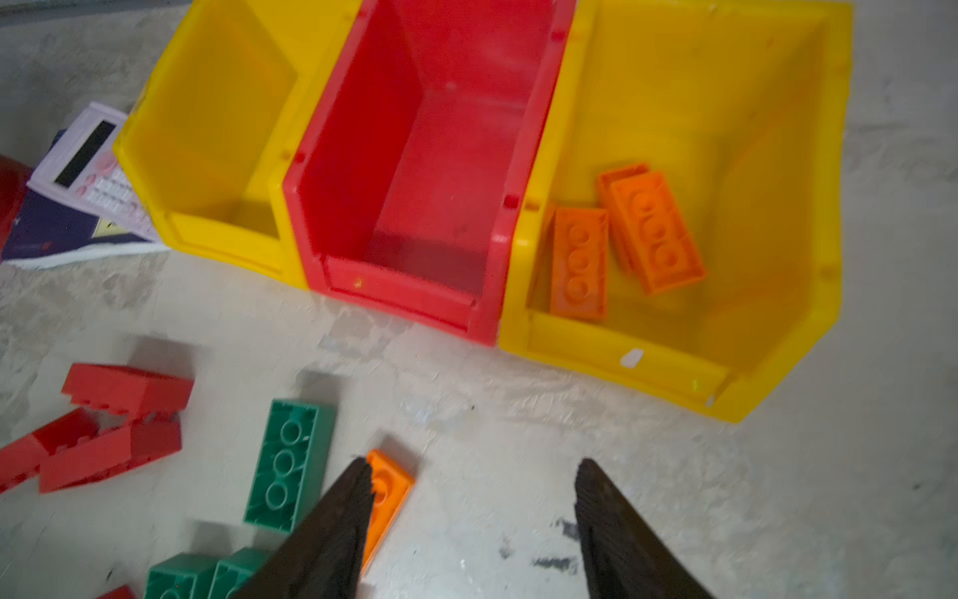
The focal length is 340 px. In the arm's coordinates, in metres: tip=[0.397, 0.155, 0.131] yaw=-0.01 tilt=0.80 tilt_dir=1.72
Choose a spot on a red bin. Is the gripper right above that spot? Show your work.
Red bin: at (407, 177)
Where the gripper would land: (500, 448)
Offset right in the picture ≈ -0.061 m
Offset up in the picture ≈ 0.172 m
Picture right, in the arm's axes = (cos(yaw), sin(yaw)) = (cos(-0.01), sin(-0.01)) = (1.000, -0.010)
Picture up, in the arm's axes = (-sin(yaw), cos(yaw)) = (0.010, 1.000)
Move = offset right * picture right + offset up * picture up = -0.061 * (1.000, -0.010) + 0.172 * (0.010, 1.000) = (-0.059, 0.173) m
New position = tip + move = (0.397, 0.155) + (-0.059, 0.173) = (0.338, 0.328) m
Length of the move = sqrt((-0.059)^2 + 0.173^2) = 0.183 m
Lined up (within 0.02 m)? 0.183 >= 0.02, so no
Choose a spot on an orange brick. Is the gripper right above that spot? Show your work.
Orange brick: at (580, 246)
Where the gripper would land: (500, 448)
Offset right in the picture ≈ 0.053 m
Offset up in the picture ≈ 0.107 m
Picture right, in the arm's axes = (cos(yaw), sin(yaw)) = (cos(-0.01), sin(-0.01)) = (1.000, -0.010)
Picture up, in the arm's axes = (-sin(yaw), cos(yaw)) = (0.010, 1.000)
Move = offset right * picture right + offset up * picture up = 0.053 * (1.000, -0.010) + 0.107 * (0.010, 1.000) = (0.054, 0.106) m
New position = tip + move = (0.397, 0.155) + (0.054, 0.106) = (0.451, 0.261) m
Length of the move = sqrt(0.054^2 + 0.106^2) = 0.119 m
Lined up (within 0.02 m)? 0.119 >= 0.02, so no
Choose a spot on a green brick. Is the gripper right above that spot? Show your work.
Green brick: at (297, 438)
Where the gripper would land: (500, 448)
Offset right in the picture ≈ -0.116 m
Offset up in the picture ≈ 0.007 m
Picture right, in the arm's axes = (cos(yaw), sin(yaw)) = (cos(-0.01), sin(-0.01)) = (1.000, -0.010)
Picture up, in the arm's axes = (-sin(yaw), cos(yaw)) = (0.010, 1.000)
Move = offset right * picture right + offset up * picture up = -0.116 * (1.000, -0.010) + 0.007 * (0.010, 1.000) = (-0.116, 0.008) m
New position = tip + move = (0.397, 0.155) + (-0.116, 0.008) = (0.281, 0.163) m
Length of the move = sqrt((-0.116)^2 + 0.008^2) = 0.116 m
Lined up (within 0.02 m)? 0.116 >= 0.02, so no
